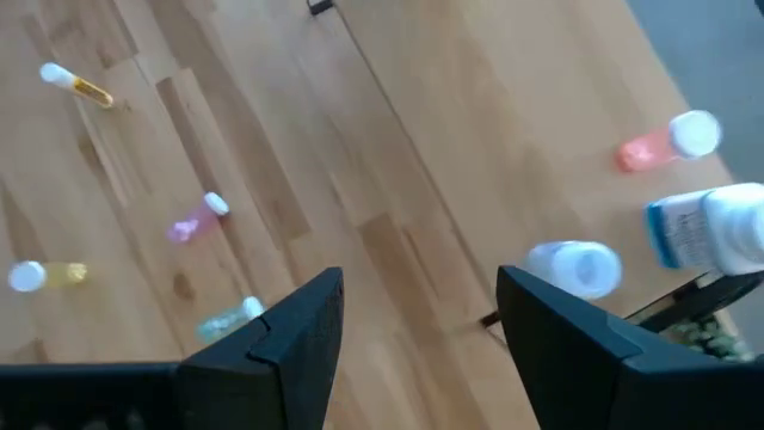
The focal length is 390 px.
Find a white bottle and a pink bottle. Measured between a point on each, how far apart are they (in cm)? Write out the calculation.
White bottle: pixel (704, 222), depth ~ 22.2 cm
Pink bottle: pixel (685, 141), depth ~ 22.1 cm
Offset across the image ~ 4.9 cm
Depth offset = 22.2 - 22.1 = 0.1 cm
Straight-line distance = sqrt(offset across the image**2 + depth offset**2) = sqrt(4.9**2 + 0.1**2) = 4.9 cm
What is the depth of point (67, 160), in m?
0.42
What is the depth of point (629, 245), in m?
0.28
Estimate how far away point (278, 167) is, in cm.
42.7
